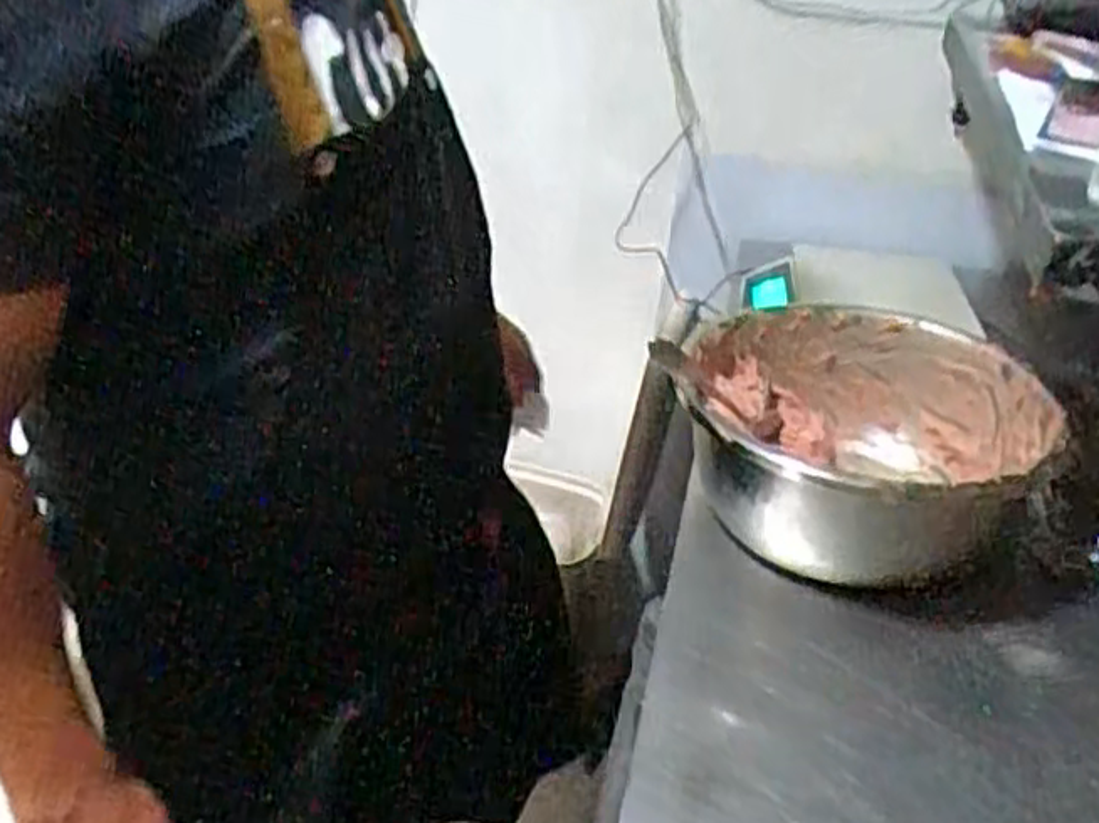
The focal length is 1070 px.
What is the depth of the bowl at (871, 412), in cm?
86.0
